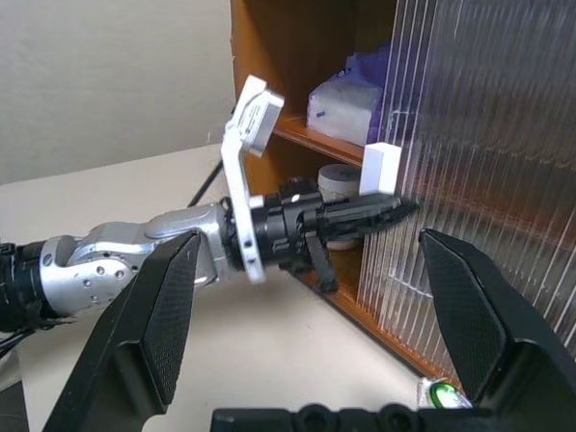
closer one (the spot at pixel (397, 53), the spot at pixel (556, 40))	The spot at pixel (556, 40).
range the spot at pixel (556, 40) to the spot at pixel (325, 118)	194 millimeters.
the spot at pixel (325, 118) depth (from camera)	356 millimeters.
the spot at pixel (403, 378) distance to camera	314 millimeters.
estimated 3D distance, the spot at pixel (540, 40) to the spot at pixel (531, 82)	20 millimeters.
